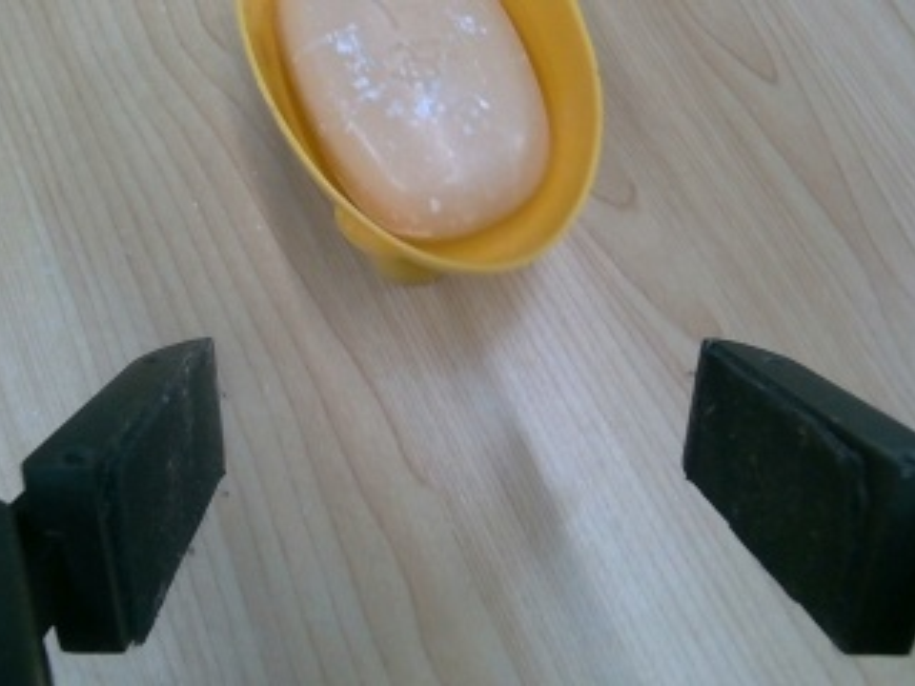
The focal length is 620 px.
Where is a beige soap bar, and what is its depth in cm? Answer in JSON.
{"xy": [413, 70], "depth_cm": 14.4}
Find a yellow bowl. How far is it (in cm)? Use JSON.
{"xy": [510, 244], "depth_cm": 14.6}
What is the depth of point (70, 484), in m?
0.064
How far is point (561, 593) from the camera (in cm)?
16.7
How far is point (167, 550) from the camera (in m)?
0.080
